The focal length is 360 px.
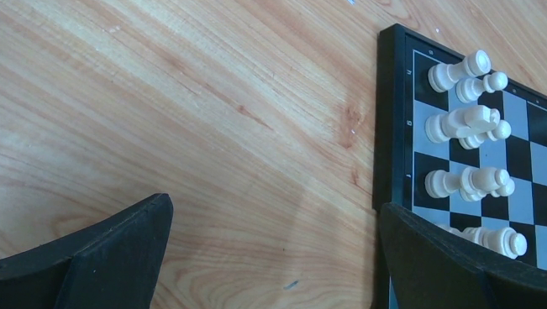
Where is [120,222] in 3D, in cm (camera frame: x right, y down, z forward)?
(-4.6, 2.0, 10.9)

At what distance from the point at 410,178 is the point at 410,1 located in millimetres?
132

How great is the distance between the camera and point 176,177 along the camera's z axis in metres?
0.157

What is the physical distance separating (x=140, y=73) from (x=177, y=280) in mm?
90

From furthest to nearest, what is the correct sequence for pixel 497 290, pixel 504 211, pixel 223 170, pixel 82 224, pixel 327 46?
pixel 504 211, pixel 327 46, pixel 223 170, pixel 82 224, pixel 497 290

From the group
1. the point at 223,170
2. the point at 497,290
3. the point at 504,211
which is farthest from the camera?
the point at 504,211

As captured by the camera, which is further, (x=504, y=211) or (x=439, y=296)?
(x=504, y=211)

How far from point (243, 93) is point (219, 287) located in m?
0.091

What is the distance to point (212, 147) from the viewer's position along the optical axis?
16.8 centimetres

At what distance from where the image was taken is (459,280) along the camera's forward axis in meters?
0.081

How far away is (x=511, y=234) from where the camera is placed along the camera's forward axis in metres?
0.206

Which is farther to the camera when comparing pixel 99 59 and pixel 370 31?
pixel 370 31

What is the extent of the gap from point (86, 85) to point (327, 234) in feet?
0.436

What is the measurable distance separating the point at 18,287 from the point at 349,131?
0.174m

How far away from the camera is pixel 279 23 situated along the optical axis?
19.6cm

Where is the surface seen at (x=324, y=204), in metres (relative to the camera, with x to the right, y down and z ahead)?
(0.027, 0.027, 0.193)

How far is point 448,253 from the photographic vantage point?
88 millimetres

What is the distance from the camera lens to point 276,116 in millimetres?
186

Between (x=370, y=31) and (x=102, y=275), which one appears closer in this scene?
(x=102, y=275)

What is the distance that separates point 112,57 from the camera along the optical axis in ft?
0.498

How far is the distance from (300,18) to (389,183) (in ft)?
0.343

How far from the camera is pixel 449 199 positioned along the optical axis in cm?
21.5

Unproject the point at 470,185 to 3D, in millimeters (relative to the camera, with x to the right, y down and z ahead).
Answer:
(114, 18, 208)
